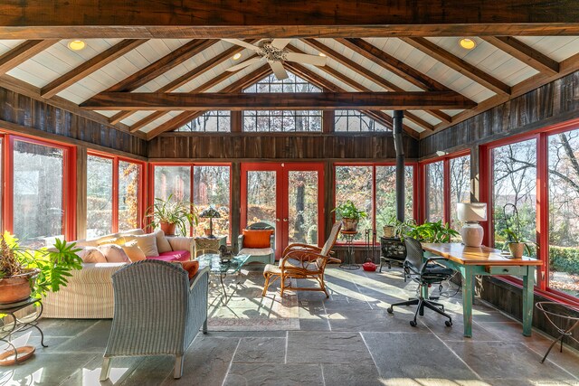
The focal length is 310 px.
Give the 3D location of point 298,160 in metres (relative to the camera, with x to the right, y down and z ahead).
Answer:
(0.21, -0.70, 6.77)

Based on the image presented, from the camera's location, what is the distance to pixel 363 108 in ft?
15.4

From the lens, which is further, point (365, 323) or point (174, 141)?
point (174, 141)

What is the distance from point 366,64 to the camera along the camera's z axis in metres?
5.18

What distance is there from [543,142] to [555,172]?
37 cm

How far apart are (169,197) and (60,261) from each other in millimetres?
3862

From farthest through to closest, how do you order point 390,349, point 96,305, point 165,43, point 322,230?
point 322,230 > point 165,43 > point 96,305 > point 390,349

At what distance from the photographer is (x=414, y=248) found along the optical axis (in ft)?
12.2

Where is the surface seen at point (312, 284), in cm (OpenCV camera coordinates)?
(37, 147, 505)

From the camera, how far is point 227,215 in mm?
6824

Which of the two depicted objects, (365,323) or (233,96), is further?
(233,96)

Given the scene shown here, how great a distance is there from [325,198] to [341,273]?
5.54ft

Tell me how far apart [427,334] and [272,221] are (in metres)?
4.07

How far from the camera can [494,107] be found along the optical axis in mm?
4238

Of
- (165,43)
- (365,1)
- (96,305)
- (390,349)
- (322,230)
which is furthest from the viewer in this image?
(322,230)

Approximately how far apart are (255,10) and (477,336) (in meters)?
3.63

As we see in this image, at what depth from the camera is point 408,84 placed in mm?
5203

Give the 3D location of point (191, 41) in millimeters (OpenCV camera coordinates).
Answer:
(-1480, -2291, 4727)

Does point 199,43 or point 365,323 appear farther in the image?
point 199,43

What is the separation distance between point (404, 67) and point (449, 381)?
4.05m

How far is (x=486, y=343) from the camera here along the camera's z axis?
3039mm

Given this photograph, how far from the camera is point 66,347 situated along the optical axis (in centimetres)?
291

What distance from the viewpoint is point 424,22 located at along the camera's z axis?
2158 millimetres
